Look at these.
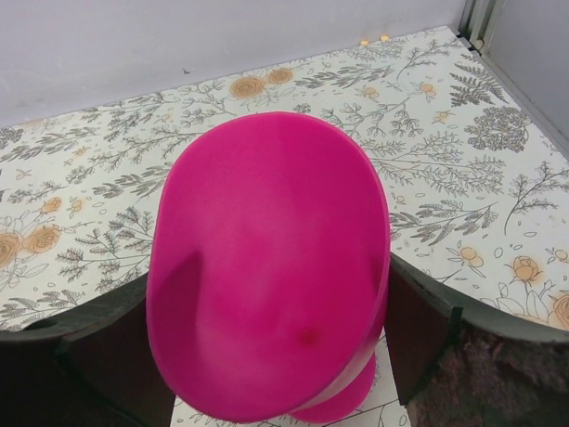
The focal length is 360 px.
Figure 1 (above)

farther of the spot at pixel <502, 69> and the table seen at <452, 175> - the spot at pixel <502, 69>
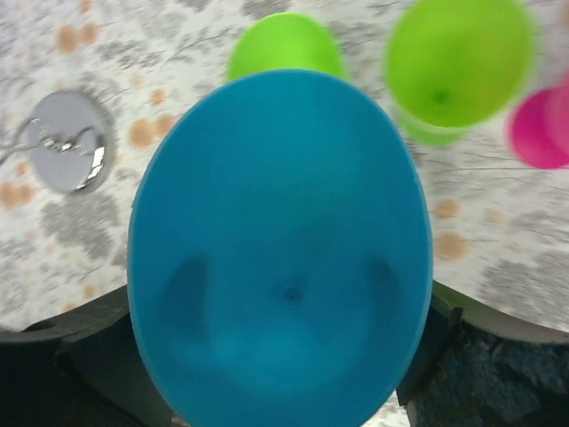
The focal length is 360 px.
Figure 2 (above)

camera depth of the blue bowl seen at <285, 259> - 12 centimetres
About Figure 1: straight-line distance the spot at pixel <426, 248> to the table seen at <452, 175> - 8 centimetres
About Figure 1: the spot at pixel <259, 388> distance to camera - 12 centimetres
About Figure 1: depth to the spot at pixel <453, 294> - 10 centimetres
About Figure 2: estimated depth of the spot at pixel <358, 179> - 11 centimetres
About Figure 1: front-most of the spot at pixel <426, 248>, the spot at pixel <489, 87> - the spot at pixel <426, 248>
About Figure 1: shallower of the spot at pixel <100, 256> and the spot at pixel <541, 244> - the spot at pixel <541, 244>
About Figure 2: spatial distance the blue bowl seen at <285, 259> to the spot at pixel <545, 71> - 35 centimetres
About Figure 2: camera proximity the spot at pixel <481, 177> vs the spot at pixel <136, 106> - the spot at pixel <481, 177>
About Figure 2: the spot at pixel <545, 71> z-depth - 33 centimetres
